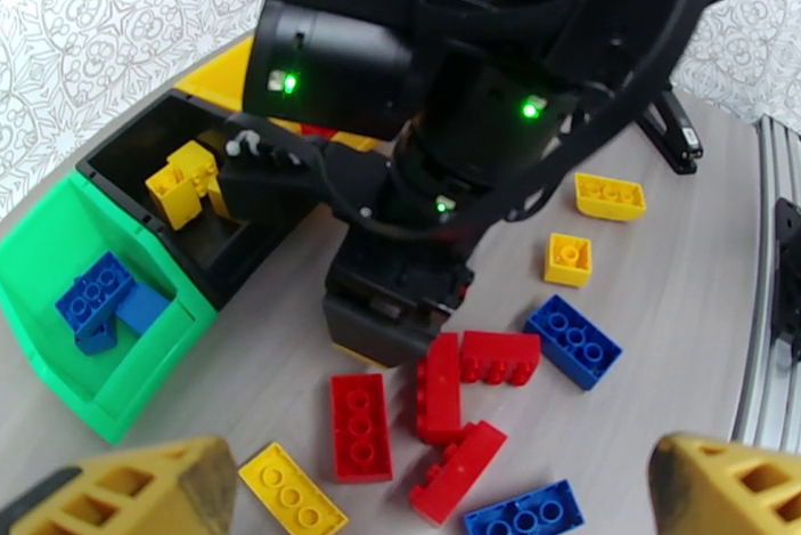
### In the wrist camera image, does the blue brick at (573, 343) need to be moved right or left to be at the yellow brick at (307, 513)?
Left.

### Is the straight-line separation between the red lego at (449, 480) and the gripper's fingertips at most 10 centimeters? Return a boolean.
False

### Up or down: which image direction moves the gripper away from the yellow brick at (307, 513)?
Up.

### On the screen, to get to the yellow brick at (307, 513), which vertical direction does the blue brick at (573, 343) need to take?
Down.

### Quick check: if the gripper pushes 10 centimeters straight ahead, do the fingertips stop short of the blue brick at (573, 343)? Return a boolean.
True

